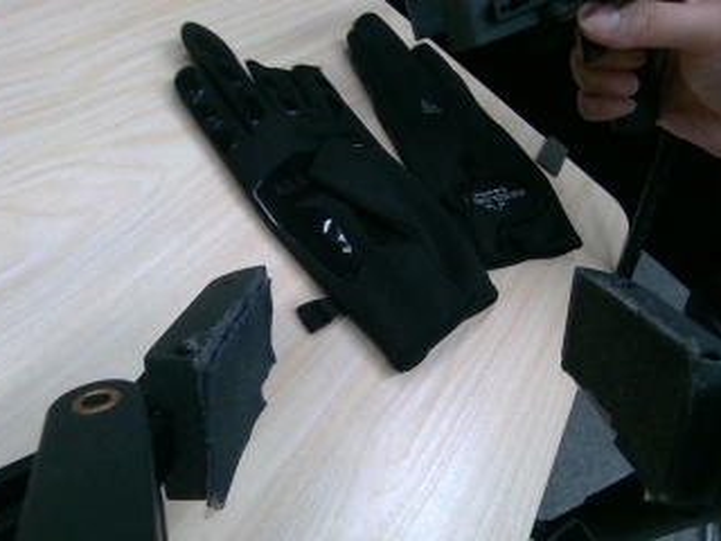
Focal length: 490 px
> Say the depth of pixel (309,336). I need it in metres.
It's about 0.218m away.
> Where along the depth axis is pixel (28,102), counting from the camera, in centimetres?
22.0cm or so.
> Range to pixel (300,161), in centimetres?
Depth: 25.8cm.
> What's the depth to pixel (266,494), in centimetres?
Estimated at 17.8cm.
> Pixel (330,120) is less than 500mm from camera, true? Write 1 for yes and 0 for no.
1
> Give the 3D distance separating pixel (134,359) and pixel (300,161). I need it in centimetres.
Around 12.8cm, point to point.
